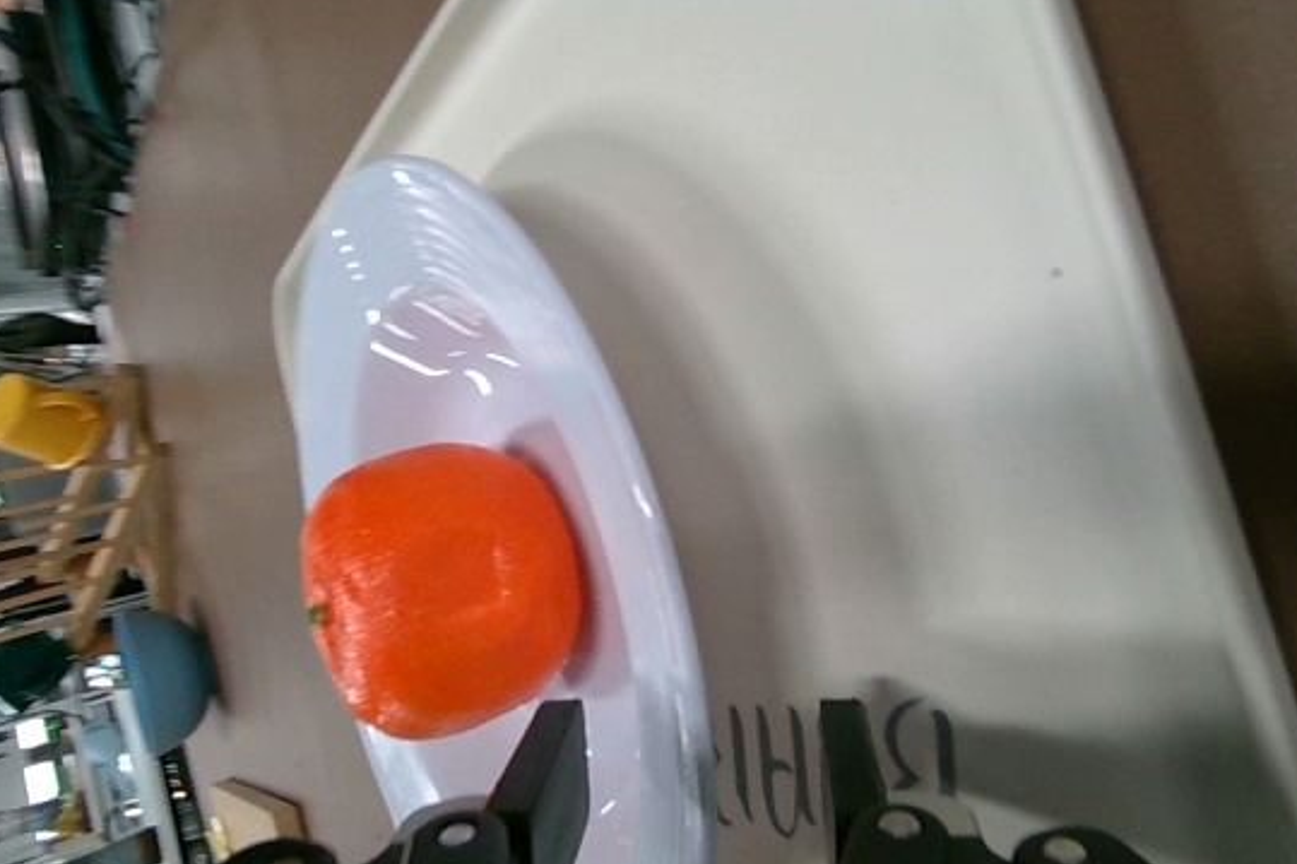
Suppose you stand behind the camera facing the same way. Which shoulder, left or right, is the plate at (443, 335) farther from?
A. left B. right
B

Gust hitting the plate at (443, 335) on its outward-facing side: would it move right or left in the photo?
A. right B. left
A

